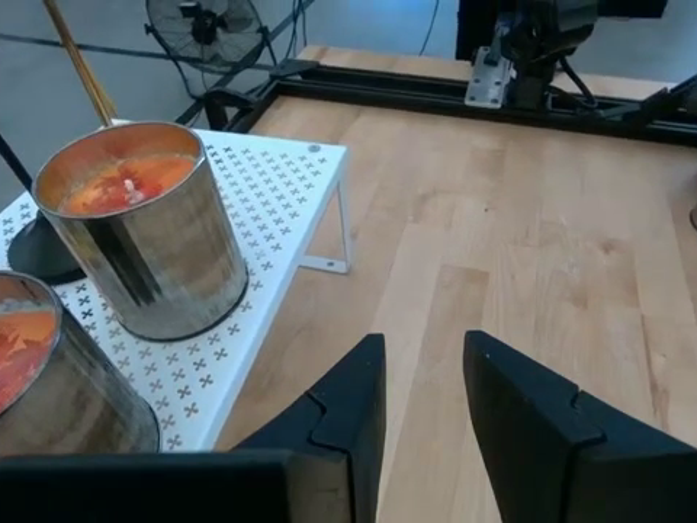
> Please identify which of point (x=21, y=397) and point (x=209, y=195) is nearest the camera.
point (x=21, y=397)
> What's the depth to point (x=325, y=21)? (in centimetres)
roughly 288.3 cm
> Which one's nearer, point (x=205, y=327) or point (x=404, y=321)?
point (x=205, y=327)
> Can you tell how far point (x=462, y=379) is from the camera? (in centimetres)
roughly 38.1 cm
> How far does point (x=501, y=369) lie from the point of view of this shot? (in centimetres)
roughly 8.1 cm
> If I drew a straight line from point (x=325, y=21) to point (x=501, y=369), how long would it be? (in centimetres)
roughly 317.5 cm
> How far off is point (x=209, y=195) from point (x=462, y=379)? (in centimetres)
roughly 25.6 cm
